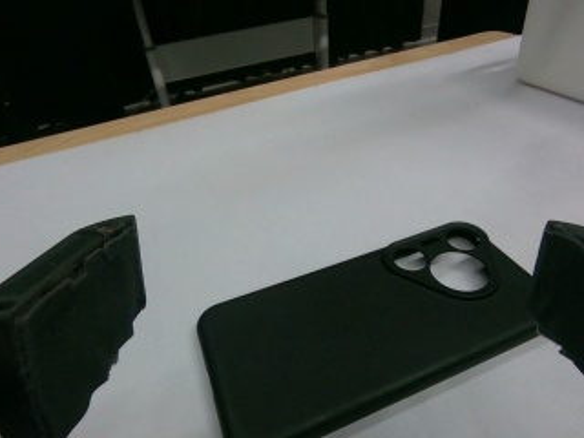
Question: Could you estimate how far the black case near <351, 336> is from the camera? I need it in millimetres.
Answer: 179 mm

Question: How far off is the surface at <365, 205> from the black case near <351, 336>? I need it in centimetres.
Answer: 11.5 cm

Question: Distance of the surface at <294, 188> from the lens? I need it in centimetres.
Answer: 29.6 cm

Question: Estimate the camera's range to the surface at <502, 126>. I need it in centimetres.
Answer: 34.8 cm

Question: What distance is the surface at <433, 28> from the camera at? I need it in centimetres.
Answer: 261.7 cm

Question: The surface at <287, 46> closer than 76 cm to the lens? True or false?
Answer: false

